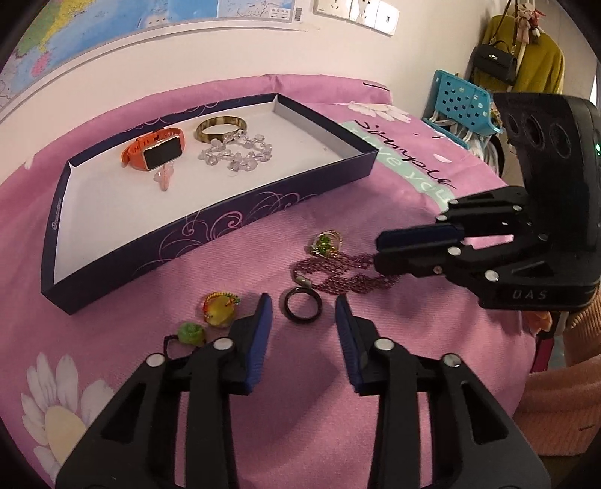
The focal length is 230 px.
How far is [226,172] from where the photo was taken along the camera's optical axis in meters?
0.20

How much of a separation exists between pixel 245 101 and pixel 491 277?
0.32 m

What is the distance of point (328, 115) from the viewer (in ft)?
1.04

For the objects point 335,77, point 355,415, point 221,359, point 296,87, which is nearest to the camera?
point 221,359

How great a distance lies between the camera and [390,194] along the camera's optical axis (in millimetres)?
210

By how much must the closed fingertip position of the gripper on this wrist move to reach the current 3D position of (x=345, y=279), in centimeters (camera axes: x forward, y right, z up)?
(1.5, 2.8, 1.1)

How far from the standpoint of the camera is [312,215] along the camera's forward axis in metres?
0.18

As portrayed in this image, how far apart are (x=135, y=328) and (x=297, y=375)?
0.10 m

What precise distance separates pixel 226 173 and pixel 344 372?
18.1 cm

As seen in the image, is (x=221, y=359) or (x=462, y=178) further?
(x=462, y=178)

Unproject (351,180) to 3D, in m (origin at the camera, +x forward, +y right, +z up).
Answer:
(0.209, 0.046, 0.059)

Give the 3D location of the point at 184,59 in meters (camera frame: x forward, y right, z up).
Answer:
(0.227, -0.174, 0.270)

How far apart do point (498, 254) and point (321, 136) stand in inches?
8.97

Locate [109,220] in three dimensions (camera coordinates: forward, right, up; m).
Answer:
(0.141, -0.160, 0.018)

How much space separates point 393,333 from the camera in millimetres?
126

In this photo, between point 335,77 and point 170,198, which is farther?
point 335,77

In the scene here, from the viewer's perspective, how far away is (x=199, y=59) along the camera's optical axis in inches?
9.42

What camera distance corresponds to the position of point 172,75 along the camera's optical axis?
0.23 metres

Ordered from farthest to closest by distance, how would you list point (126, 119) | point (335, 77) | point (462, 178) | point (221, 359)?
point (335, 77), point (462, 178), point (126, 119), point (221, 359)

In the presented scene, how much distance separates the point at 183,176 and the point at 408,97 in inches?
29.43

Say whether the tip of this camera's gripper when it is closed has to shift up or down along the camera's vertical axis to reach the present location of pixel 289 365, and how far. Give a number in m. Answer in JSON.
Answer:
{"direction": "down", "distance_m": 0.029}

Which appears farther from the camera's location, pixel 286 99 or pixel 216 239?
pixel 286 99

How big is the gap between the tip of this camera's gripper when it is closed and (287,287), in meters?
0.01

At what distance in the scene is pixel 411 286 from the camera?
148 millimetres

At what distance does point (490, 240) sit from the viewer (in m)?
0.20

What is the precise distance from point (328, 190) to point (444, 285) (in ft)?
0.41

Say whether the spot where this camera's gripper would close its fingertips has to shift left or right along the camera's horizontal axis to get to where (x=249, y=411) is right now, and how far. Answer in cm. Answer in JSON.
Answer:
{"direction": "left", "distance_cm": 2.6}
